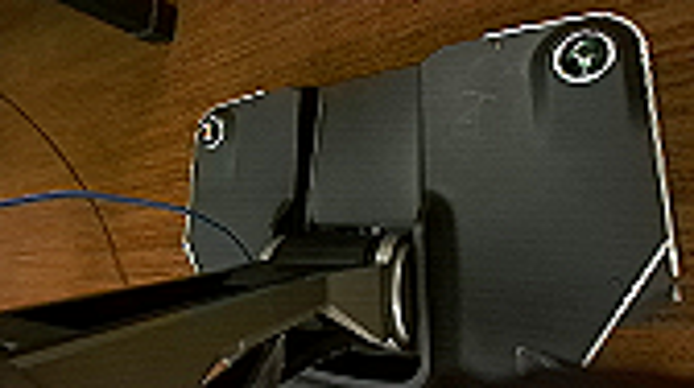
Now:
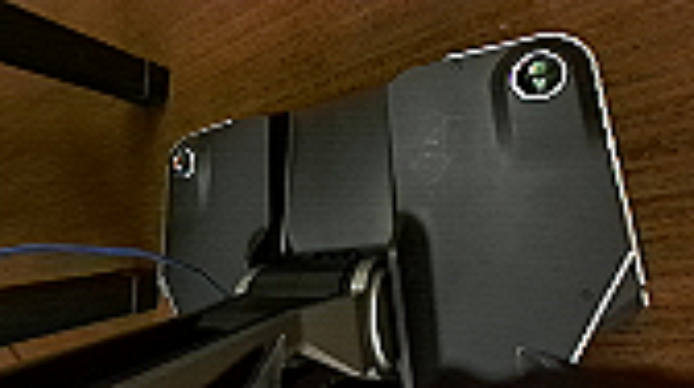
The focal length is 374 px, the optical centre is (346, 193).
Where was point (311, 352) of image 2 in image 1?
[335, 315]
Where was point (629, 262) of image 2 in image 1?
[663, 253]
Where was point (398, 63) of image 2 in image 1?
[433, 41]
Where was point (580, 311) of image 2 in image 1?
[606, 300]
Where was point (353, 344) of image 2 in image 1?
[374, 313]
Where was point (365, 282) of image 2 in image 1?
[390, 255]
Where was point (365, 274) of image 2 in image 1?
[390, 247]
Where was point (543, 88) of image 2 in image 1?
[586, 70]
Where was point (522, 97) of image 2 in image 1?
[563, 78]
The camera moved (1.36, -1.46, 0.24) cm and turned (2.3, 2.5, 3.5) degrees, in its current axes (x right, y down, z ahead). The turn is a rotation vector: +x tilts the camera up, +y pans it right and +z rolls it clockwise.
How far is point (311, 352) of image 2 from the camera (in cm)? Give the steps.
Same point in image 1: (335, 315)
Lens distortion: small
Corrected for the turn = (335, 315) rotated by (-2.3, -2.5, -3.5) degrees = (326, 333)
Shift in y = 333 - 352 = -19 px
Pixels from centre = 333 - 193 = 140 px
Depth = (focal length * move down - pixels from centre * move ahead) / shift = (374 * (-1.46) - 140 * 0.24) / (-19) = (-546.04 - 33.6) / (-19) = -579.64 / (-19) = 30.5 cm
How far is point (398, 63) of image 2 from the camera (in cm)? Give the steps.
Same point in image 1: (433, 41)
Lens distortion: small
Corrected for the turn = (433, 41) rotated by (-2.3, -2.5, -3.5) degrees = (406, 55)
Shift in x = 406 - 398 = 8 px, too small to triangulate
Estimated depth ≈ 56.3 cm
